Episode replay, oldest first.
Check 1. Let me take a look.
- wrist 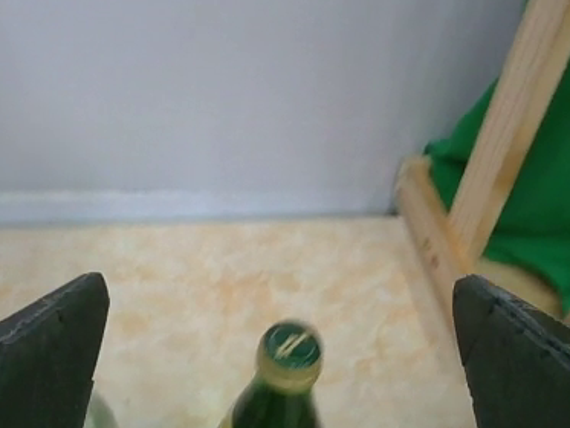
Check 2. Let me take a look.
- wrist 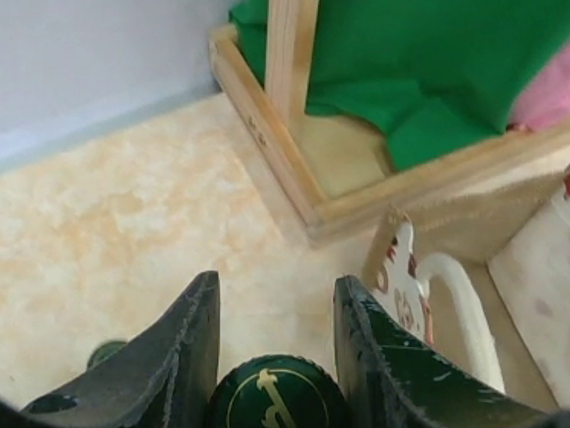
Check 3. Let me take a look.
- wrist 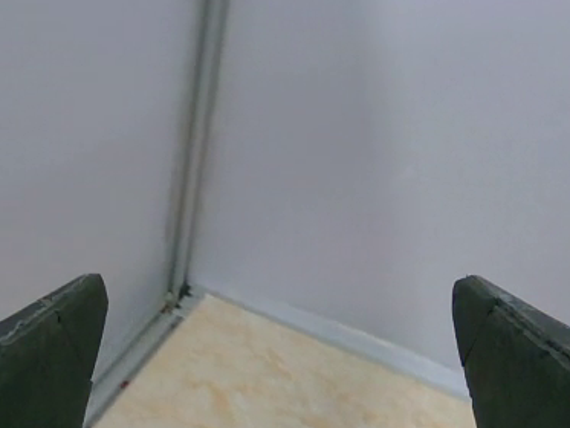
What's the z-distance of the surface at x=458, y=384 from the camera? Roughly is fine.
78 cm

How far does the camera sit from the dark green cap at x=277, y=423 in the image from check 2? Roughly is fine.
11 cm

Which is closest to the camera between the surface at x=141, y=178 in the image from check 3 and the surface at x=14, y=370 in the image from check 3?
The surface at x=14, y=370 in the image from check 3

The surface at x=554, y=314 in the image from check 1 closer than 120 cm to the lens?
Yes

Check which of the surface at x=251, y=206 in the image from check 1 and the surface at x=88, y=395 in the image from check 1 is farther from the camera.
The surface at x=251, y=206 in the image from check 1

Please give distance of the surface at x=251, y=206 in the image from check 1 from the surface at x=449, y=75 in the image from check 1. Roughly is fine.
23 cm

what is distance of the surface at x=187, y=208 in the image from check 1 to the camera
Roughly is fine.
60 cm

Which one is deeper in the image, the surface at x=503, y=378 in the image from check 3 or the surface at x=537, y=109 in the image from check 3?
The surface at x=537, y=109 in the image from check 3

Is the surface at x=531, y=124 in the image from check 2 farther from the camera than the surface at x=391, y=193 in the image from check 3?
No

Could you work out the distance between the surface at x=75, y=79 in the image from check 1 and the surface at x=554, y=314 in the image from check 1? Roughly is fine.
46 cm

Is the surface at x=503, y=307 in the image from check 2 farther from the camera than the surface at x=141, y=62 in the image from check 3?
No

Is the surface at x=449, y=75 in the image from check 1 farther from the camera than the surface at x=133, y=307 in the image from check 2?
Yes

